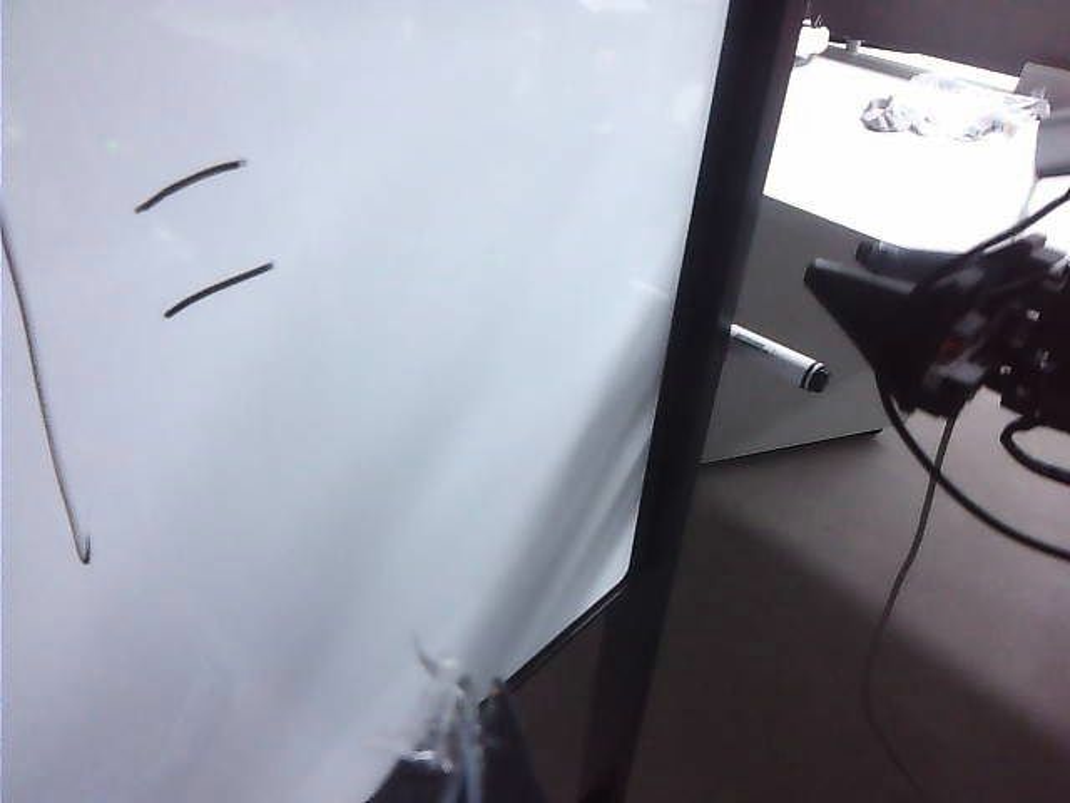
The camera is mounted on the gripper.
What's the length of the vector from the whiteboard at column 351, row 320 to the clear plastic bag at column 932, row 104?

111.7 cm.

